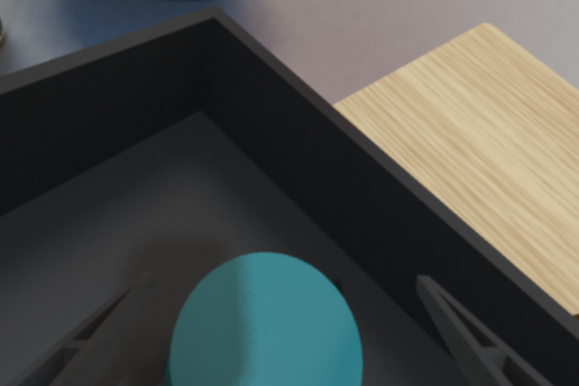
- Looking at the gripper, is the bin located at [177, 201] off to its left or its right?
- Left!
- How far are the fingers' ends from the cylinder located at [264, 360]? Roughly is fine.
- Estimated at 2 centimeters.
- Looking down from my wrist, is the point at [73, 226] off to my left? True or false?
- True.
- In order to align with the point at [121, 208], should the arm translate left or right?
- Left!
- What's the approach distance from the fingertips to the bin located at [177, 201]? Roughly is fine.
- Something like 6 centimeters.
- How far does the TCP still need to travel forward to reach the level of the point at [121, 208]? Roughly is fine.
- Still 6 centimeters.
